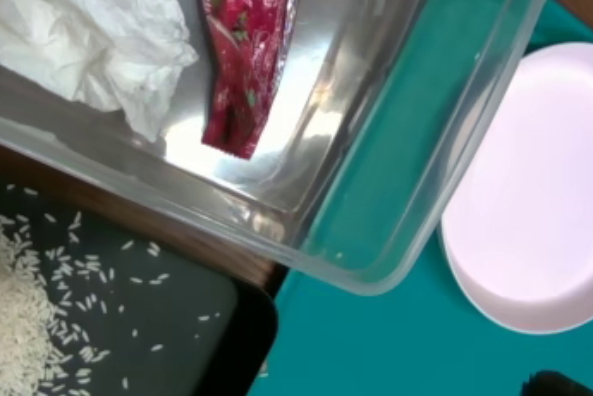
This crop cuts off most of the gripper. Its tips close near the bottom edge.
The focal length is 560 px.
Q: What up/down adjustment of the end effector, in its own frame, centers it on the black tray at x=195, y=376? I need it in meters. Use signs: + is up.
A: -0.164
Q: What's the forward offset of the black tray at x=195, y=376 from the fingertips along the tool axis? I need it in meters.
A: 0.173
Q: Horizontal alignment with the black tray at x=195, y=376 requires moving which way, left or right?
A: left
